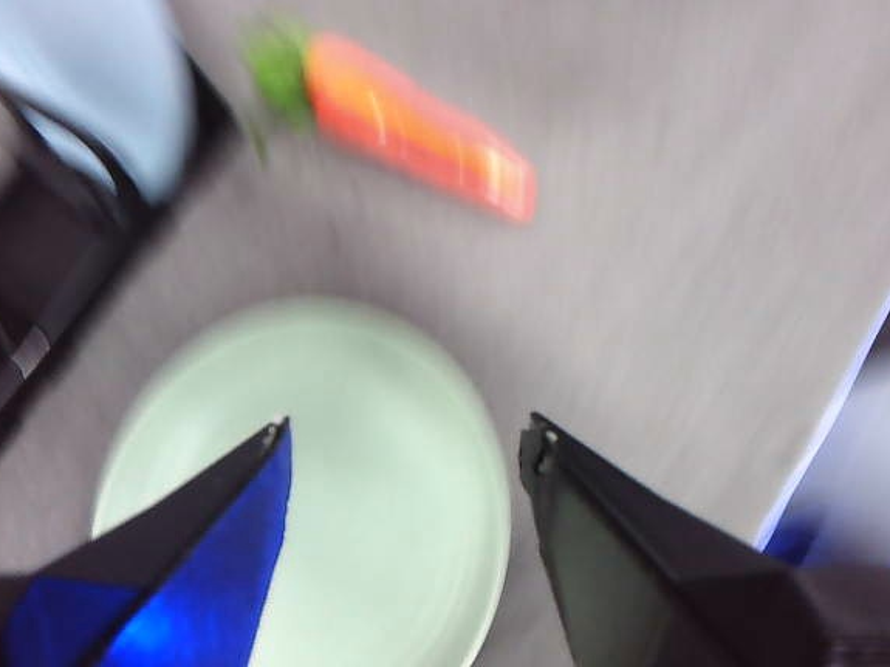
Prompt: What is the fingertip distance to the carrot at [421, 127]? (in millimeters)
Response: about 284 mm

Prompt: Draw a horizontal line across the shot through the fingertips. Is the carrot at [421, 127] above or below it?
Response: above

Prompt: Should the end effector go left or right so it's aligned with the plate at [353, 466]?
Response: left

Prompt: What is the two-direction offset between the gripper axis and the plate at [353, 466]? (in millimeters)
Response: 27 mm to the left and 124 mm down

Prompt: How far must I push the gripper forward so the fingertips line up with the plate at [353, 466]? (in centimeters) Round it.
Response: about 17 cm

